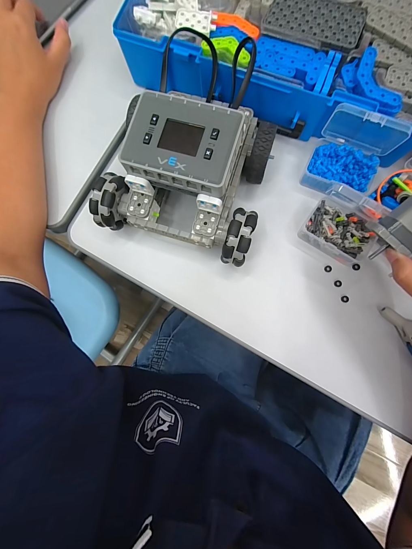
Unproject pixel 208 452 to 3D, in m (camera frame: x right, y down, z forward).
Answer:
(0.002, 0.155, 0.210)

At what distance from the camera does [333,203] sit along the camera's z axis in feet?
0.910

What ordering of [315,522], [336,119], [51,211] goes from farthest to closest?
1. [51,211]
2. [336,119]
3. [315,522]

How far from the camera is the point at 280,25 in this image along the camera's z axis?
0.259 meters

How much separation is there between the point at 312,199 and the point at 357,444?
421 millimetres

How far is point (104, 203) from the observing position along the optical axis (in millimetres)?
257

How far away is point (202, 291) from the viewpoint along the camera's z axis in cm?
30.1

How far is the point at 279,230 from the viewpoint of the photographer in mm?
301

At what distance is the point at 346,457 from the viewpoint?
402 mm

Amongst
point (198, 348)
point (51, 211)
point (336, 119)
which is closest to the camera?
point (336, 119)

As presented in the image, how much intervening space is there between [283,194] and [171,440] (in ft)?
0.946

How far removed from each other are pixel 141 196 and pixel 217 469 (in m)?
0.267

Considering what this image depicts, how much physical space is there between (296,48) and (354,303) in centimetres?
28.6

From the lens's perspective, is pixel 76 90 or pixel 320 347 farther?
pixel 76 90

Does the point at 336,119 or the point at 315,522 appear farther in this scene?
the point at 336,119

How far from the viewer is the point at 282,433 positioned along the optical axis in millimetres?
391

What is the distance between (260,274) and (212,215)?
0.096 meters

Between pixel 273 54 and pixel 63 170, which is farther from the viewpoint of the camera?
pixel 63 170

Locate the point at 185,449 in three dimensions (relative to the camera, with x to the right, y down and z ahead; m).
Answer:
(-0.016, 0.140, 0.194)

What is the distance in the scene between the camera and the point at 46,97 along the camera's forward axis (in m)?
0.316

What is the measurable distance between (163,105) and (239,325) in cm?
24.3

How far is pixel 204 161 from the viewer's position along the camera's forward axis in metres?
0.215

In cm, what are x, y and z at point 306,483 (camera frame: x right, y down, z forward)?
(10.5, 21.8, 25.2)
